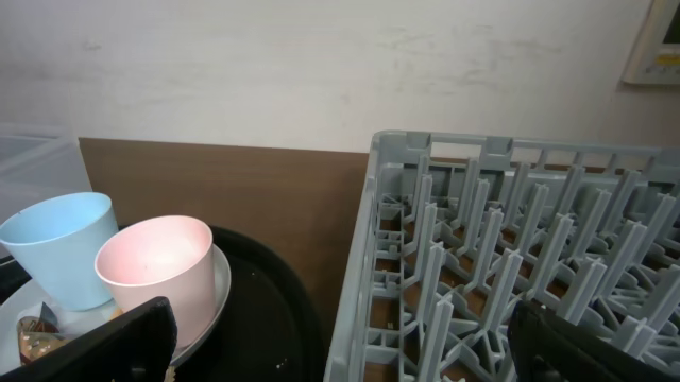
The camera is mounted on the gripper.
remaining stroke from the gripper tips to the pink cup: 155mm
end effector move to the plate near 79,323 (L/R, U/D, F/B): left: 221mm, then down: 153mm, then forward: 144mm
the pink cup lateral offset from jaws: left: 147mm
